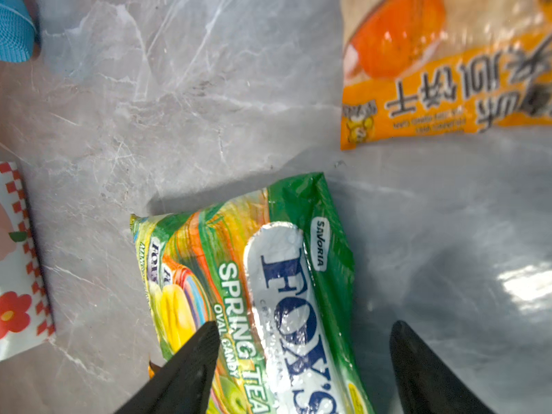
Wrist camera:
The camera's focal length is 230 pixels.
- Turning the photo 90 degrees so its right edge becomes the bottom, would the yellow-orange packet at [450, 65] be below or above the gripper?
- Below
- Does a push to the left in the image carry the green packet at [248, 263] toward or away from the yellow-orange packet at [450, 65]?
- Away from
